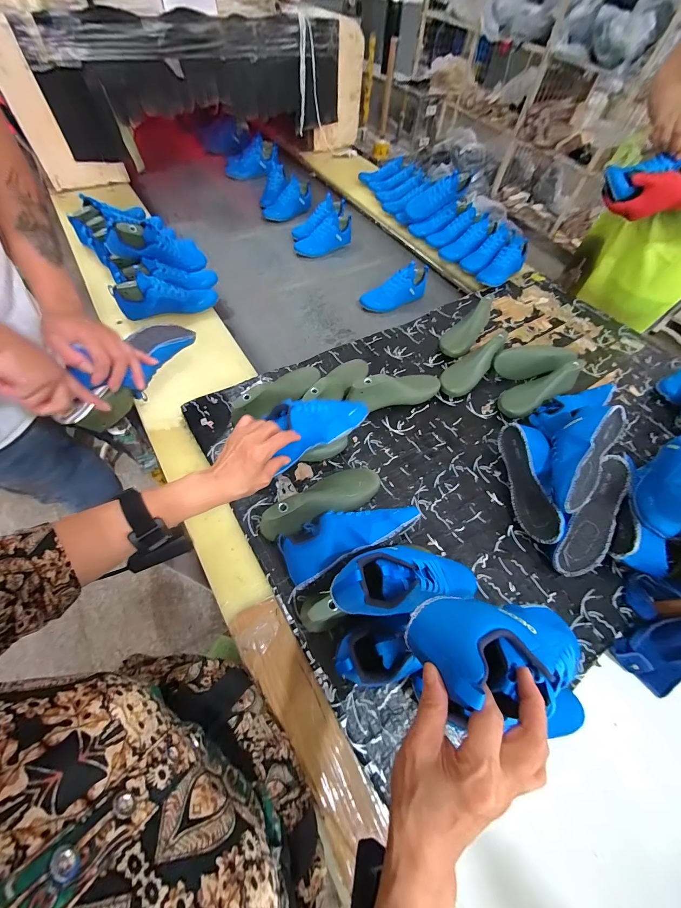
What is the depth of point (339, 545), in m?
0.49
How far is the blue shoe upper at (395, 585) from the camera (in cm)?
44.2
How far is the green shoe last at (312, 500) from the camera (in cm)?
55.6
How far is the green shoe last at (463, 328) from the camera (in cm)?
84.6
